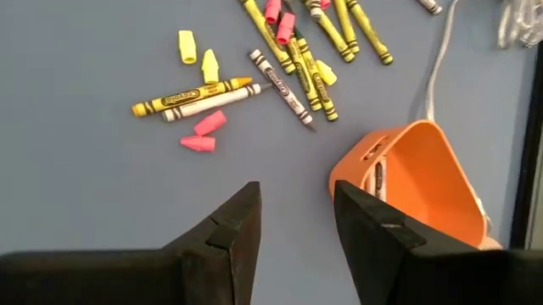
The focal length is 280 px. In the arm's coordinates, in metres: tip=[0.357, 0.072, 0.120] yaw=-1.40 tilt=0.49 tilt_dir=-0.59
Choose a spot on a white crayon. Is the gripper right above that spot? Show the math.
White crayon: pixel (174, 113)
Going straight down, the gripper lands at: (232, 173)
Error right in the picture ≈ -0.046 m
Error up in the picture ≈ 0.045 m
Picture right, in the arm's axes = (cos(yaw), sin(yaw)) = (cos(-1.40), sin(-1.40)) = (0.170, -0.985)
Picture up, in the arm's axes = (-sin(yaw), cos(yaw)) = (0.985, 0.170)
Move = error right × picture right + error up × picture up = -0.046 × (0.170, -0.985) + 0.045 × (0.985, 0.170) = (0.037, 0.053) m
New position = tip + move = (0.357, 0.072) + (0.037, 0.053) = (0.394, 0.125) m
Distance to move = √(0.037² + 0.053²) = 0.065 m
Lined up (within 0.02 m)? 0.065 ≥ 0.02, so no
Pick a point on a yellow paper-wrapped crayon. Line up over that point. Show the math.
Yellow paper-wrapped crayon: pixel (327, 102)
Going straight down, the gripper lands at: (232, 173)
Error right in the picture ≈ 0.086 m
Error up in the picture ≈ 0.062 m
Picture right, in the arm's axes = (cos(yaw), sin(yaw)) = (cos(-1.40), sin(-1.40)) = (0.170, -0.985)
Picture up, in the arm's axes = (-sin(yaw), cos(yaw)) = (0.985, 0.170)
Move = error right × picture right + error up × picture up = 0.086 × (0.170, -0.985) + 0.062 × (0.985, 0.170) = (0.076, -0.074) m
New position = tip + move = (0.357, 0.072) + (0.076, -0.074) = (0.433, -0.002) m
Distance to move = √(0.076² + (-0.074)²) = 0.106 m
Lined up before the move (within 0.02 m)? 0.106 ≥ 0.02, so no
